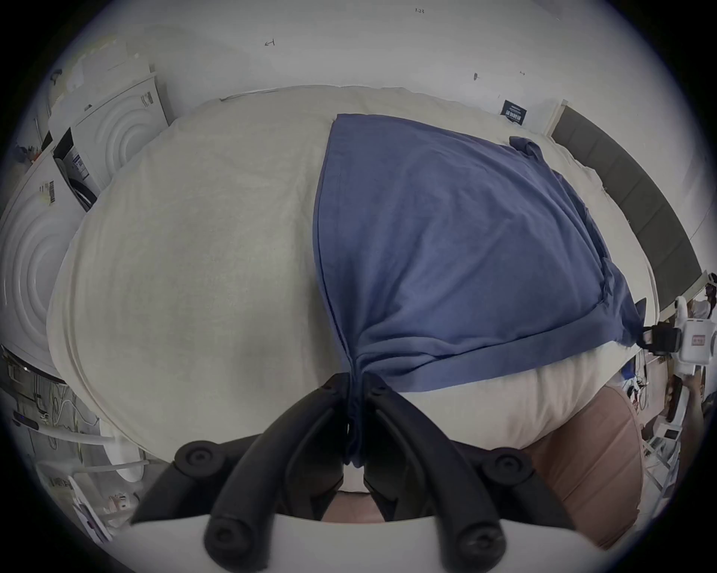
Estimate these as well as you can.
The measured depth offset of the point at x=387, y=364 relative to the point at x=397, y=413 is 7 cm.
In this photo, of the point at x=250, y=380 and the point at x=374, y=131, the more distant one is the point at x=374, y=131.
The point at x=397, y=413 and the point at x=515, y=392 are 15 cm apart.
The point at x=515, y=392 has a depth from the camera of 14 cm.
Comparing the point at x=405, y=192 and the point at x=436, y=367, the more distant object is the point at x=405, y=192.
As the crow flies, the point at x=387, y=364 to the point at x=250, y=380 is 10 cm.
